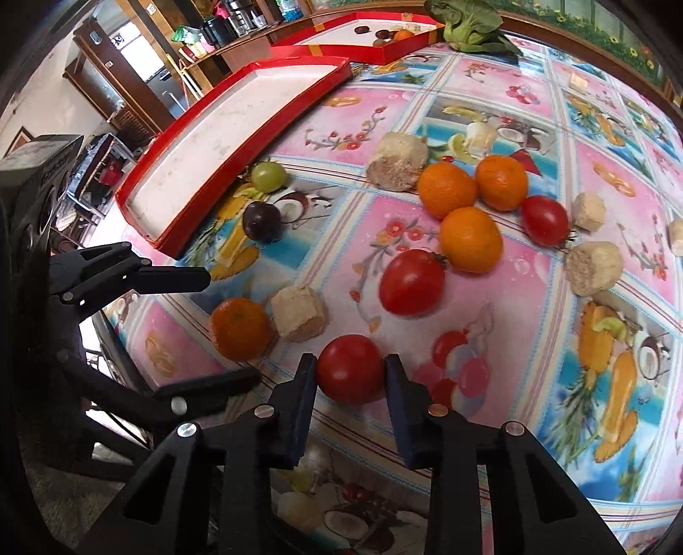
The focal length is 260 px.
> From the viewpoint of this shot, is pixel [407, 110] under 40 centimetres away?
yes
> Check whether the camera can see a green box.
no
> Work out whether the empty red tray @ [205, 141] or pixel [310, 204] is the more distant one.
the empty red tray @ [205, 141]
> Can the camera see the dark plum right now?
yes
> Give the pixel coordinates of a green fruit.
[268, 176]
